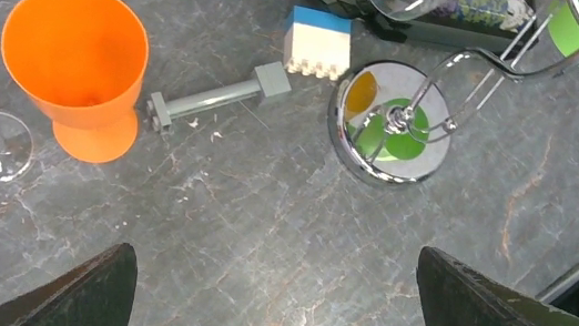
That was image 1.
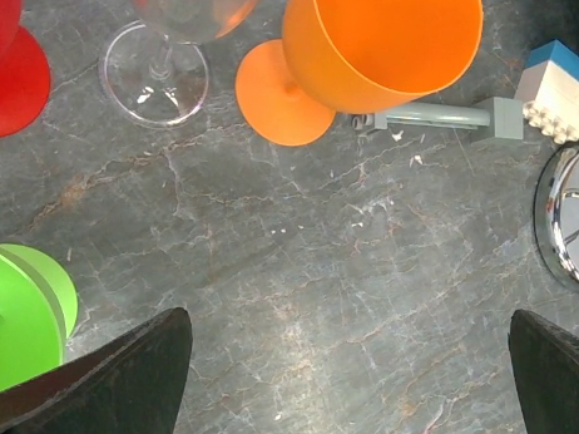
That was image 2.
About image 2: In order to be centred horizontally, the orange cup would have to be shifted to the left.
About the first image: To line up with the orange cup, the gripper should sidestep left.
